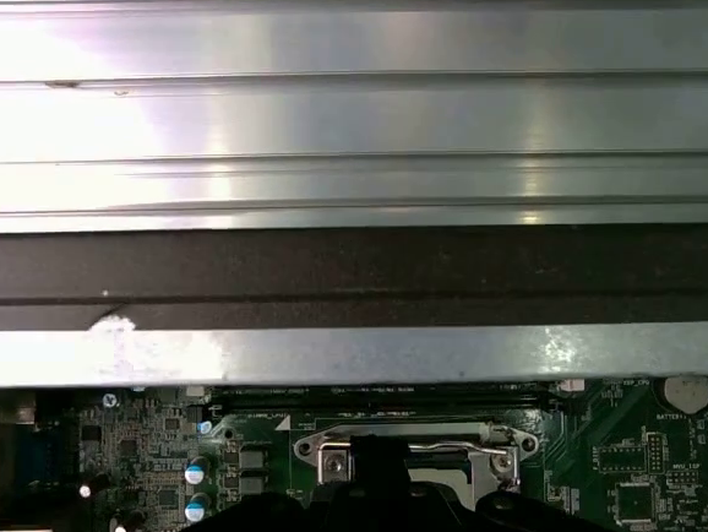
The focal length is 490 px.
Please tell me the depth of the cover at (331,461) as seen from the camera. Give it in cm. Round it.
20
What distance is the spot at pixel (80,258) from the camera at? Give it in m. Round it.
0.06
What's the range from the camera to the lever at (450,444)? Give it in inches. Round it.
8
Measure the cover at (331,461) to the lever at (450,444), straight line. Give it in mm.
50
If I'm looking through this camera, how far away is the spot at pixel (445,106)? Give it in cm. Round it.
23
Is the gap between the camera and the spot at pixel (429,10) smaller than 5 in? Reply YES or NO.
NO.
